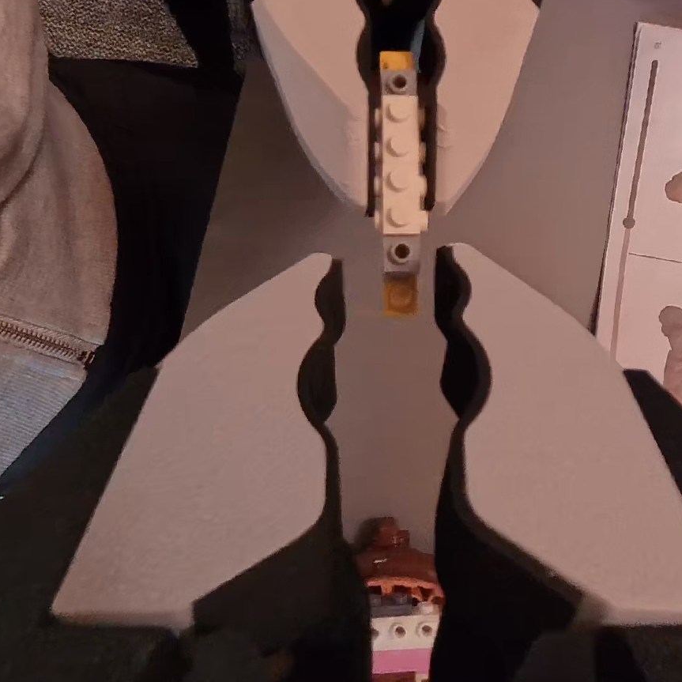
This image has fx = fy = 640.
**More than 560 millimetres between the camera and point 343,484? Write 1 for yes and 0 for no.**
0

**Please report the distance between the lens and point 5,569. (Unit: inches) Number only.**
2.8

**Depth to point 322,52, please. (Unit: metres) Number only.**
0.138

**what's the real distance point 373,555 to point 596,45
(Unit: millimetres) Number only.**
226

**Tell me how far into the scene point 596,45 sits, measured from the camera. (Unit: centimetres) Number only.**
25.3

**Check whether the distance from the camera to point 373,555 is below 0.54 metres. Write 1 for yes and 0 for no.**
1

